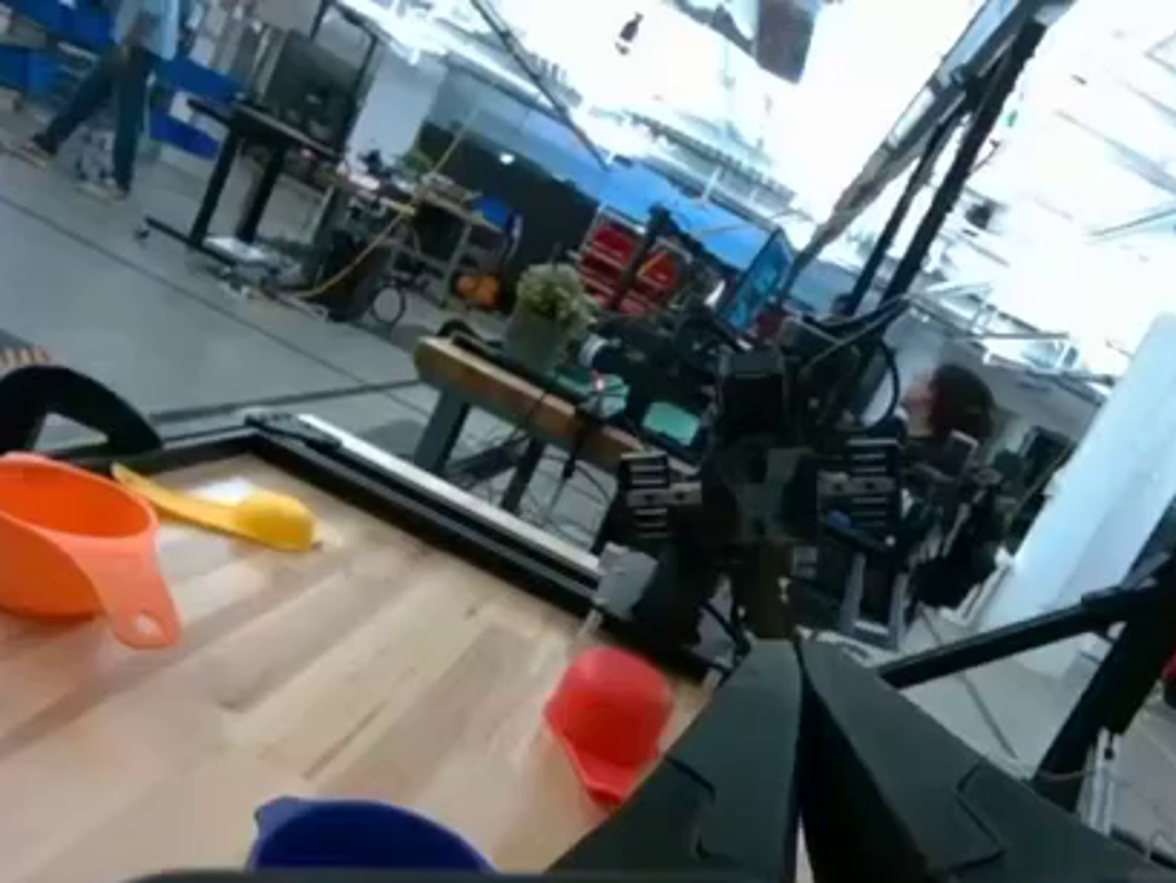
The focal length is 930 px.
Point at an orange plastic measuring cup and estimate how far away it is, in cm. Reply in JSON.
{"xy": [53, 545], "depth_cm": 40.4}
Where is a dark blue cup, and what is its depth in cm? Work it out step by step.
Position in the image: (340, 832)
Endpoints: (260, 832), (459, 835)
Span in pixels = √((459 - 260)² + (835 - 832)²) = 199 px
True span ≈ 6.7 cm
Depth = focal length · true span / span in pixels = 930 · 6.7 / 199 = 31.3 cm
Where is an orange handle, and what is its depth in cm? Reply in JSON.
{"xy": [116, 562], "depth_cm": 41.5}
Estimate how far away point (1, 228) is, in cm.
421.5
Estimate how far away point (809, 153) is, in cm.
487.6
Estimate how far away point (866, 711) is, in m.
0.085
